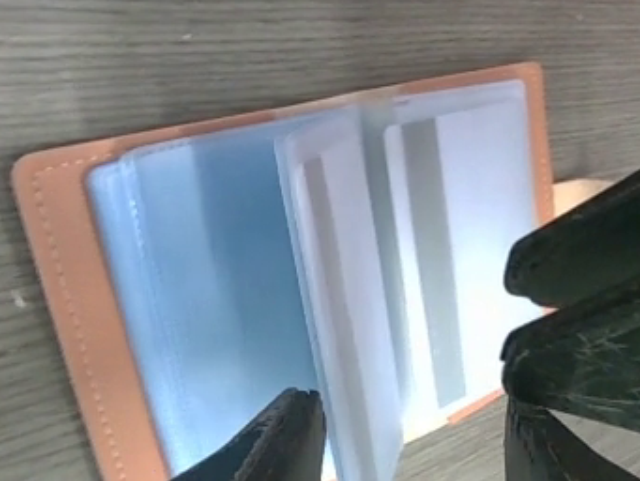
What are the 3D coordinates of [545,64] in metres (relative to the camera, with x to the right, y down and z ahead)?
(0.073, -0.057, 0.239)

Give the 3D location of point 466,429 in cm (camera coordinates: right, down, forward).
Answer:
(4.9, 6.3, 23.9)

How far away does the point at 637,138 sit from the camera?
27.2 cm

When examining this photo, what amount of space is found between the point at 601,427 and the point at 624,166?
0.347ft

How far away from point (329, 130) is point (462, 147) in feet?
0.174

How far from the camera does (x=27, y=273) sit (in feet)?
0.527

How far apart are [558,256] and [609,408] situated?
0.037 meters

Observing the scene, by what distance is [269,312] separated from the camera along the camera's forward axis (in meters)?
0.185

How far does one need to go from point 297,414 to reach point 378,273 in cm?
7.2

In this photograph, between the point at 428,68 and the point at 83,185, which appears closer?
the point at 83,185

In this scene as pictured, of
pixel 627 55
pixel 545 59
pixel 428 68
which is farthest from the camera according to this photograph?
pixel 627 55

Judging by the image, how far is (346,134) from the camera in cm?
18.5

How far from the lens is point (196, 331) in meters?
0.175

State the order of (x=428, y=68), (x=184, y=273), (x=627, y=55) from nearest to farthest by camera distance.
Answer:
(x=184, y=273) < (x=428, y=68) < (x=627, y=55)

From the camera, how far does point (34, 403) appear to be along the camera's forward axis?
16.3cm

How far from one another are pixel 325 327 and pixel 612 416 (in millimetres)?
59

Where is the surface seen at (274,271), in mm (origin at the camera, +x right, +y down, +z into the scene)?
(-11, 8, 184)

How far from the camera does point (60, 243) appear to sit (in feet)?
0.521

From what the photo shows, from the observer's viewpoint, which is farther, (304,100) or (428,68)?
(428,68)

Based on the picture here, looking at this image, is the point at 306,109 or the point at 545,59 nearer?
the point at 306,109

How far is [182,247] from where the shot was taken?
171 mm

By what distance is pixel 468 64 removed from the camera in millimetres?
221

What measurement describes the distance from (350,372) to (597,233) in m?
0.061
